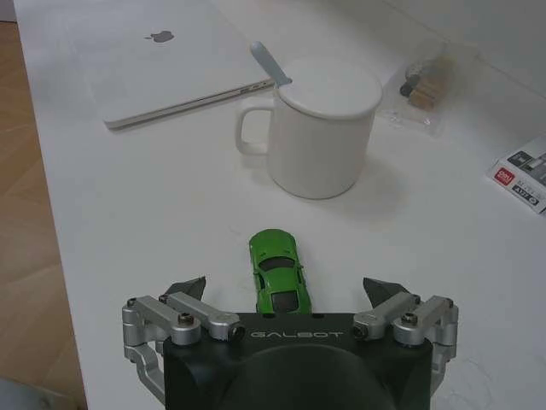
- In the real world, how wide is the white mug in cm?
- 10.8 cm
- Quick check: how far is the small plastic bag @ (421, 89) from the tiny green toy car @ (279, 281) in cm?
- 31.3 cm
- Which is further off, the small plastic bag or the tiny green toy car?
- The small plastic bag
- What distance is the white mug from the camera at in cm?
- 24.0 cm
